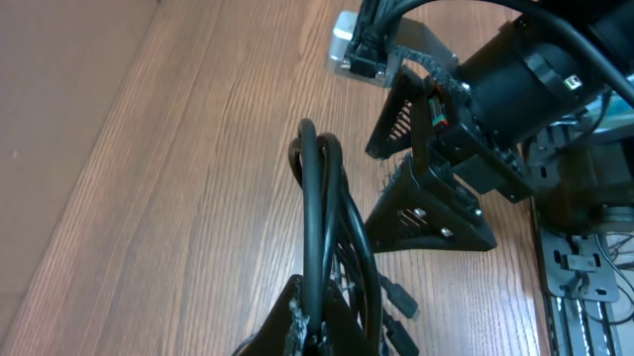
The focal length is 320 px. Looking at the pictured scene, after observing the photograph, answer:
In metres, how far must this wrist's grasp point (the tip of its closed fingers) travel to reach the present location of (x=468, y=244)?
0.113

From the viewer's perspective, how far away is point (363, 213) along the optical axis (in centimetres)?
47.0

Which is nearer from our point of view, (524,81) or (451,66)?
(524,81)

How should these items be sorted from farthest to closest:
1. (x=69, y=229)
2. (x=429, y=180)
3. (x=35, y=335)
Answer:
1. (x=69, y=229)
2. (x=35, y=335)
3. (x=429, y=180)

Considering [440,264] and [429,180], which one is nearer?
[429,180]

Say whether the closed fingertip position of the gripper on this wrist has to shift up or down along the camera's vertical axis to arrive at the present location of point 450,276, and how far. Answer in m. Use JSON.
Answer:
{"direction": "down", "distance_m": 0.093}

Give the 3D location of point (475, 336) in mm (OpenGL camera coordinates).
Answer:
(189, -191, -384)

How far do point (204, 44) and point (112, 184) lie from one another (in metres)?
0.342

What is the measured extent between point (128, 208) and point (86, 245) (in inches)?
3.43

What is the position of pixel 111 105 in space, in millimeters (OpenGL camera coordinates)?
(-423, 151, -653)

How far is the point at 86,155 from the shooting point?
606 millimetres

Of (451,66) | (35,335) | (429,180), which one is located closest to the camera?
(429,180)

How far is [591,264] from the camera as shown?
1.200 feet

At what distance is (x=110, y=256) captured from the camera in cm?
51.1

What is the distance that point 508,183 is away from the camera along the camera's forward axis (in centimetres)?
16.6

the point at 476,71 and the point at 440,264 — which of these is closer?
the point at 476,71

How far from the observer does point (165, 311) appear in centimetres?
45.9

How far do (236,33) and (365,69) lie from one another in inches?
23.71

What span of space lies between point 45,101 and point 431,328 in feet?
2.255

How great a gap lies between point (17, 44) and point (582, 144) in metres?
0.760

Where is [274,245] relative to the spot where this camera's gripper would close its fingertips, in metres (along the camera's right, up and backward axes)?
(-0.062, -0.064, -0.376)

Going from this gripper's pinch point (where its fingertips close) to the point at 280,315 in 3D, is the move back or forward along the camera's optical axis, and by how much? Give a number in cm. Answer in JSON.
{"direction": "back", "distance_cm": 2.7}

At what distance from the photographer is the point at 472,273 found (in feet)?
1.355

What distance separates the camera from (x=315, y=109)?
1.838 ft

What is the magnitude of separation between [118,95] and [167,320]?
0.475 m

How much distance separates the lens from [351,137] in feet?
1.719

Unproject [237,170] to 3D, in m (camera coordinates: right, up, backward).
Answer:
(-0.135, 0.014, -0.537)
